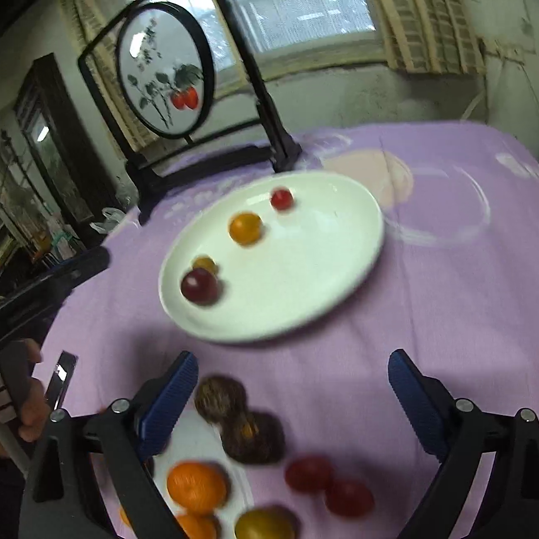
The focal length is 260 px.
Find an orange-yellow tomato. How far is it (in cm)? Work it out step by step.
Pixel: (245, 227)
Endpoints: (245, 212), (245, 245)
Span in pixels = 245 − 212 = 33 px
True span ≈ 3.9 cm
Distance = focal length × true span ÷ span in pixels = 260 × 3.9 ÷ 33 = 30.7 cm
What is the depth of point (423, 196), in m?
0.263
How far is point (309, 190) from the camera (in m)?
0.324
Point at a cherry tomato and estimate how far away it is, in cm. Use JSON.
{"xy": [309, 474], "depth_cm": 12.1}
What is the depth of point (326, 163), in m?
0.372
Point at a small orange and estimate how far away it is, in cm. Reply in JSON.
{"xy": [196, 485], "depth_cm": 12.3}
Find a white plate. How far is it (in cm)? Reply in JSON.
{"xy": [316, 251], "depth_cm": 26.6}
